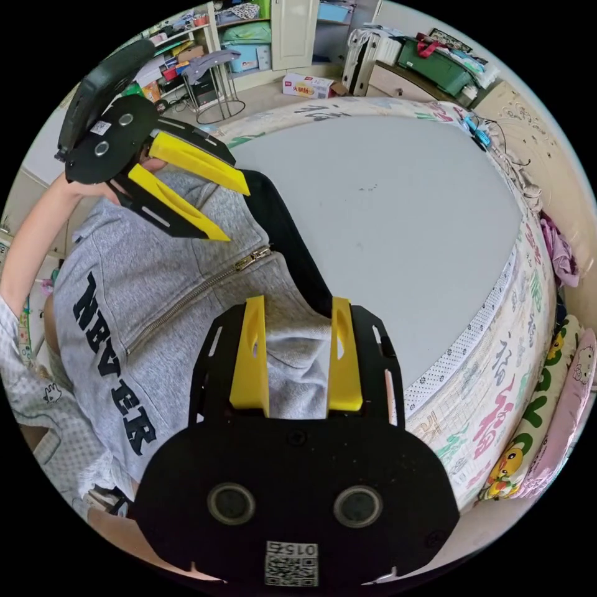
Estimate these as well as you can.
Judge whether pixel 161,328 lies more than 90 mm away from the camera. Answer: yes
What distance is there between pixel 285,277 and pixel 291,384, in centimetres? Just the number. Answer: 11.9
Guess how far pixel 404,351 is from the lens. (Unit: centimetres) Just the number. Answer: 21.4
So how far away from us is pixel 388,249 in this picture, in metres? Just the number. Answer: 0.224
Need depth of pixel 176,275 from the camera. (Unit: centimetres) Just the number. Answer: 19.6
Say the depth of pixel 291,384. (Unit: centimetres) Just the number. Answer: 18.6
